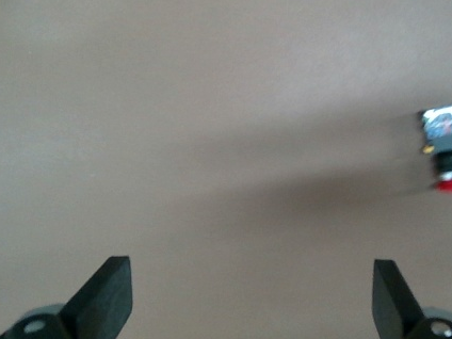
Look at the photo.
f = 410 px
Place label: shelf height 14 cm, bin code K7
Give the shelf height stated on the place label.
14 cm
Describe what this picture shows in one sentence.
Two black gripper fingers are over a plain beige-grey surface, with a small object that has blue, black, white and red parts cut off at the right edge.
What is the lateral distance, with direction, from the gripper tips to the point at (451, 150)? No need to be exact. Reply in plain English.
Relative to the jaws, the side-to-side position of the point at (451, 150) is 16 centimetres right.
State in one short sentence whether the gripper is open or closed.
The gripper is open.
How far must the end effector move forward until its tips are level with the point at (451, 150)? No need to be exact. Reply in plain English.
The remaining forward travel before the fingers are even with the point at (451, 150) is 21 centimetres.
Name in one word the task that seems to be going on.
Grasping
